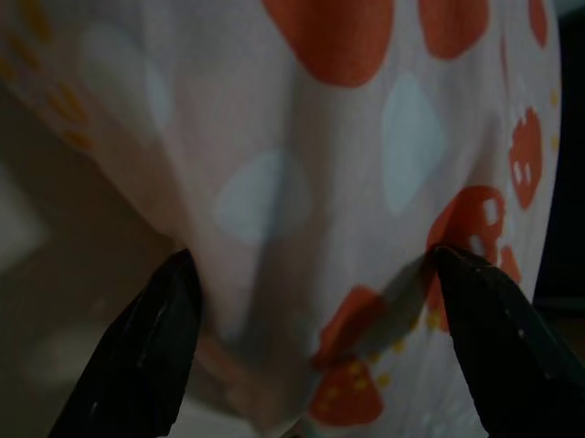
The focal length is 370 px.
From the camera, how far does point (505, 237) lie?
12.4cm

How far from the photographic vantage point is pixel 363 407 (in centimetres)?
11.2

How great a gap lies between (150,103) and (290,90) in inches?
1.03

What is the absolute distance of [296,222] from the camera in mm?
81

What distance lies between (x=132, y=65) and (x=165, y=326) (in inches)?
2.01

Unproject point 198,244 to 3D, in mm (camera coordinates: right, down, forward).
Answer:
(-21, 5, 82)

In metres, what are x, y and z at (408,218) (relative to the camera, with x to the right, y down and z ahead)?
(0.029, 0.000, 0.094)

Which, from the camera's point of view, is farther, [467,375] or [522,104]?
[522,104]

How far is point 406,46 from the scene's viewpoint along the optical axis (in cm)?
7.9

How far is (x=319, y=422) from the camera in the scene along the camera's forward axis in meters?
0.114

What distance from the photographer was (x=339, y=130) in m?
0.074

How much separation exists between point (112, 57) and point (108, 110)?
0.035ft

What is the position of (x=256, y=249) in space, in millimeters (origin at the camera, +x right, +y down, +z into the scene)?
(-9, 7, 83)

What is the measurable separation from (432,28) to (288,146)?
43 mm

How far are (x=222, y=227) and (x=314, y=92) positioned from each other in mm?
33

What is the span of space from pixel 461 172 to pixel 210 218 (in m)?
0.065

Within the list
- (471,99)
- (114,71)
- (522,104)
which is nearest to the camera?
(114,71)

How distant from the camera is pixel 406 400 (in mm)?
115

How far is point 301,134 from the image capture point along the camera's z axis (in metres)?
0.075

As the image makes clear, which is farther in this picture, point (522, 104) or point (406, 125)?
point (522, 104)

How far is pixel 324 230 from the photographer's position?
81 millimetres

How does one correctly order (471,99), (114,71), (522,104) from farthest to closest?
(522,104)
(471,99)
(114,71)
